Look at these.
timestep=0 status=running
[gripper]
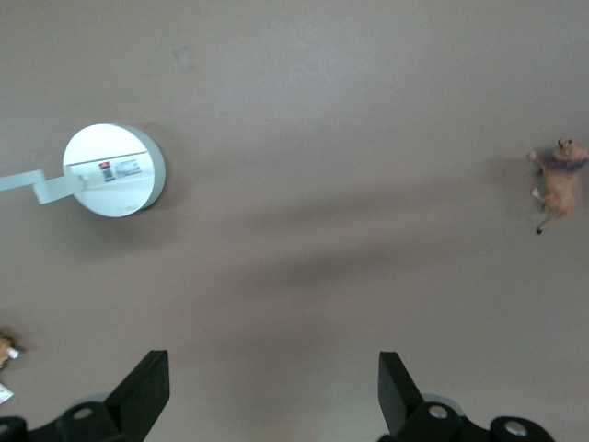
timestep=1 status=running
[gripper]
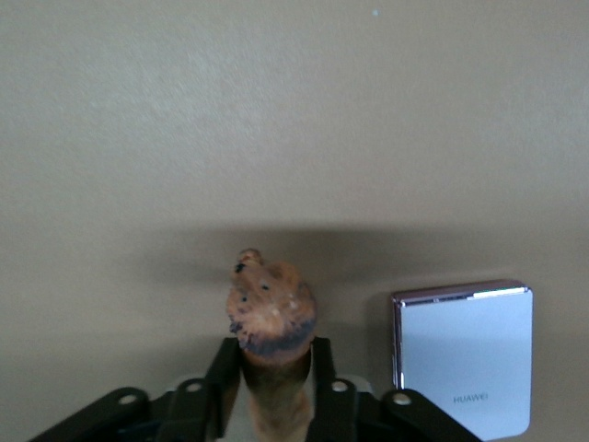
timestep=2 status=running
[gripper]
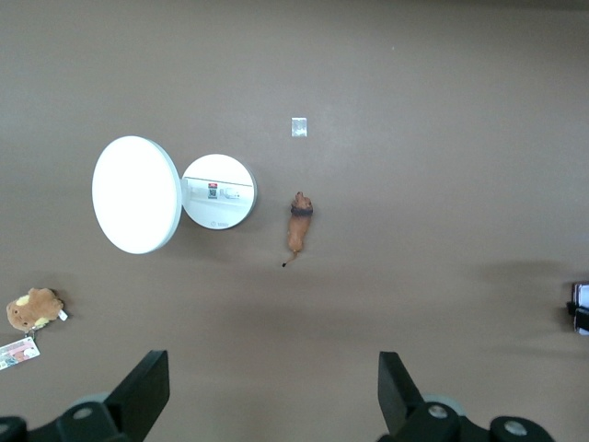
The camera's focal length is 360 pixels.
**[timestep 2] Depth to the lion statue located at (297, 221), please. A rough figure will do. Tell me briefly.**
It's about 544mm away.

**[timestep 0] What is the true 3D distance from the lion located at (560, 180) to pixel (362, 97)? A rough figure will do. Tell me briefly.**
It comes to 259mm.

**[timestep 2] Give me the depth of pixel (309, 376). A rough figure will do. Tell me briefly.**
Somewhere near 622mm.

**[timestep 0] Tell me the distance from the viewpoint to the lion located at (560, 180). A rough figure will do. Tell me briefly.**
Somewhere near 425mm.

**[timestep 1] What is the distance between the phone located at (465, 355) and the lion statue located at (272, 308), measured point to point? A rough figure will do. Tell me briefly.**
Best guess: 123mm.

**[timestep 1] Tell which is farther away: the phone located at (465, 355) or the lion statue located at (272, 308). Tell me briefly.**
The phone lies farther out.

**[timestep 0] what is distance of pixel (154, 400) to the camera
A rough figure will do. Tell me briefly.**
Maybe 137mm.

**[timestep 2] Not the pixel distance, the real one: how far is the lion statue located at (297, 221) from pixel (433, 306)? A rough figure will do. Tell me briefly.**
280mm

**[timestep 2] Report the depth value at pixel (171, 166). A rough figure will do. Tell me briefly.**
It's about 339mm away.

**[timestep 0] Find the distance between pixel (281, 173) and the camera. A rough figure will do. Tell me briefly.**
The depth is 475mm.

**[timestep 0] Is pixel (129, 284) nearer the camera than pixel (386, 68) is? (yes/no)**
no

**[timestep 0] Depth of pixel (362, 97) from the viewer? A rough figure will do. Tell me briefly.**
Pixel (362, 97) sits about 446mm away.

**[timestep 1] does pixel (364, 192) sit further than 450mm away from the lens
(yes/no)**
no

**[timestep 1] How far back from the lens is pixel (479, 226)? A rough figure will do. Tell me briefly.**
That's 195mm.

